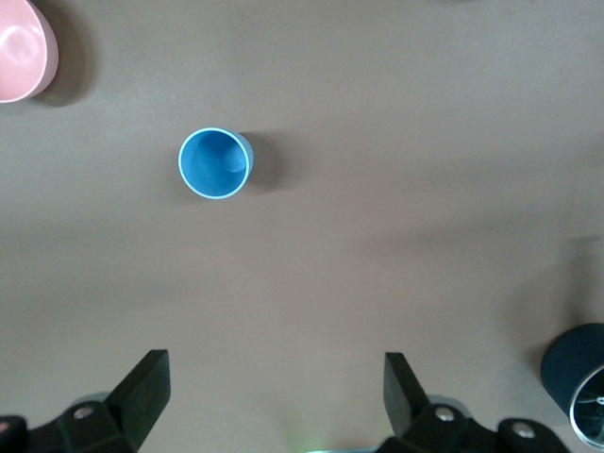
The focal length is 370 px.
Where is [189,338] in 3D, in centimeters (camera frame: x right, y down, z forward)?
(-18.7, 17.9, 59.2)

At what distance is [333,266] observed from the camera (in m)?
0.549

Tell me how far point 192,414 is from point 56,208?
41.0cm

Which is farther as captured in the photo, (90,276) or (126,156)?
(90,276)

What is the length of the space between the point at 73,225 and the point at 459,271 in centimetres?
58.0

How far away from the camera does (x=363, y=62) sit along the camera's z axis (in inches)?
18.30

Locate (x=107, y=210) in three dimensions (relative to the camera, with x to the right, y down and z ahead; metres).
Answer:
(-0.288, -0.025, 0.530)

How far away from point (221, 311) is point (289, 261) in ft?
0.454

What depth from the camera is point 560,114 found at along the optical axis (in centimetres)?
47.9

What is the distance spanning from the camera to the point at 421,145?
0.494m

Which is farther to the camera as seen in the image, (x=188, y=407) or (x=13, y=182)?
(x=188, y=407)

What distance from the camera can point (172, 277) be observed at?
0.560 metres

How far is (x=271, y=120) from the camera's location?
0.488 m

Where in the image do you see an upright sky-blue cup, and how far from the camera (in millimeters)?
(214, 162), 496 millimeters

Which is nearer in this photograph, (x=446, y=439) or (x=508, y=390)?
(x=446, y=439)

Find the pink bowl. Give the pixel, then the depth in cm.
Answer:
(25, 62), 46.7 cm

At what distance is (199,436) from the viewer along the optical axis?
652 millimetres

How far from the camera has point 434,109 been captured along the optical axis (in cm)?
48.0

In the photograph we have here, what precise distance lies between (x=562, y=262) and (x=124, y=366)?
716mm
